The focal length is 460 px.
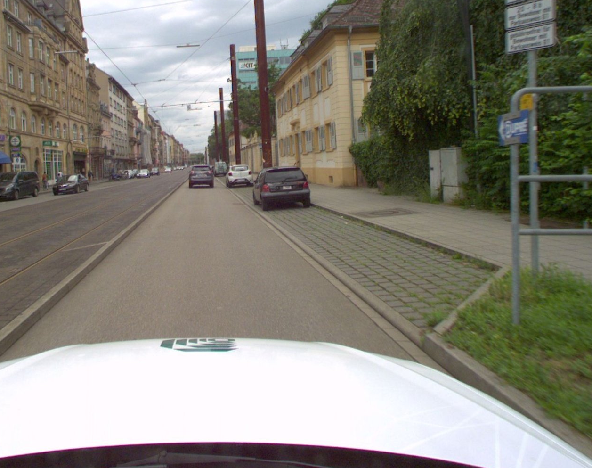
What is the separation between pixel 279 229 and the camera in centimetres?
1096

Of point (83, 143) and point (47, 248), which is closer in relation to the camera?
point (47, 248)

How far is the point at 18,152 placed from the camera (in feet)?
112

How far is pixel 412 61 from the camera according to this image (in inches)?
531

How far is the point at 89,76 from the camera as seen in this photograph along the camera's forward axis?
204 feet

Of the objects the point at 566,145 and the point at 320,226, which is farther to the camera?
the point at 320,226

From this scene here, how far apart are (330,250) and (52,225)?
743 centimetres

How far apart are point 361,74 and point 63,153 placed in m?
41.2

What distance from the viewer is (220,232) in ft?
34.6

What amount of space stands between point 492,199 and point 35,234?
10351mm

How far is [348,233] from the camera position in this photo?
9.82m

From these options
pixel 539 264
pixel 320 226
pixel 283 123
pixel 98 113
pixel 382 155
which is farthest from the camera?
pixel 98 113

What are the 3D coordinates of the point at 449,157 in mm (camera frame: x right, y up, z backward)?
(3842, 2031, -12929)

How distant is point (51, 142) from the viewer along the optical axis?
42.5 meters

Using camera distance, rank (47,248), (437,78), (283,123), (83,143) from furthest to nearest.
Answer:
1. (83,143)
2. (283,123)
3. (437,78)
4. (47,248)

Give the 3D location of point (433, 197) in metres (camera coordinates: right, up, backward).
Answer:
(3.57, 1.05, -13.55)

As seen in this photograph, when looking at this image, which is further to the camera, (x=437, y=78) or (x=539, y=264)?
(x=437, y=78)

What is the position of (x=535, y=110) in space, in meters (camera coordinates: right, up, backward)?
(4.40, 2.37, -9.63)

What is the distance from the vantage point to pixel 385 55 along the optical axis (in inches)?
584

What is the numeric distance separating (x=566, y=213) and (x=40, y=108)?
4496cm

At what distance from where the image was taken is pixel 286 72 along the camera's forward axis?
30848 mm

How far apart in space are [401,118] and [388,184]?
3.80 metres

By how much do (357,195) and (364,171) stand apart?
4349mm
